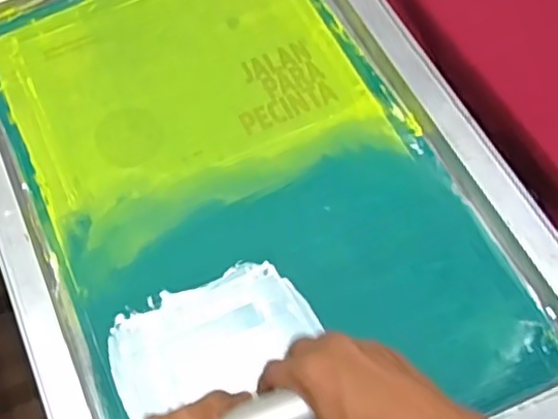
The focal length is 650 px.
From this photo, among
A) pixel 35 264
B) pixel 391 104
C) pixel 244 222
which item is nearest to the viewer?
pixel 35 264

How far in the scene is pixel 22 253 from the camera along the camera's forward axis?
0.574 metres

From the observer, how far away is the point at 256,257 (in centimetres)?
61.8

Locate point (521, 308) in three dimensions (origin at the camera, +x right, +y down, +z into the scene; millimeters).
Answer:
(208, 87, 609)

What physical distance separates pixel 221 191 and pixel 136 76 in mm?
169

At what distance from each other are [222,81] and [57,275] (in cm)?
27.0

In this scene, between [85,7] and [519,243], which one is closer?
[519,243]

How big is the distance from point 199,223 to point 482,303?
264 millimetres

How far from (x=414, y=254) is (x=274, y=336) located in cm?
15.3

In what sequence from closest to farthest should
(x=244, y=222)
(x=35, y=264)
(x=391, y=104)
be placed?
(x=35, y=264)
(x=244, y=222)
(x=391, y=104)

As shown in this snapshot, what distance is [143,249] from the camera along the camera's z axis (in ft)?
1.998

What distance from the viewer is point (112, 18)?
0.727 meters

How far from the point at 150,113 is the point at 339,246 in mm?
241

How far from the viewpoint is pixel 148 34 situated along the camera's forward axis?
28.24 inches

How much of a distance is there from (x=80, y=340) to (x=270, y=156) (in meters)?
0.259

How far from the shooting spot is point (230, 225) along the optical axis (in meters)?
0.625

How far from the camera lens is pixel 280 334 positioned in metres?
0.581

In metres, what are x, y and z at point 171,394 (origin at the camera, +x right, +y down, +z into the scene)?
(-0.094, 0.161, 0.552)

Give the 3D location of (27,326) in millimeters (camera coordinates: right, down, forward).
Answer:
(-223, 104, 545)

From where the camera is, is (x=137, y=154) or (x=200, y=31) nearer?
(x=137, y=154)

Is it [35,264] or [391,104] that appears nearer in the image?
[35,264]

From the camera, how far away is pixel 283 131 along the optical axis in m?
0.672

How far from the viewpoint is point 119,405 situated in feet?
1.792
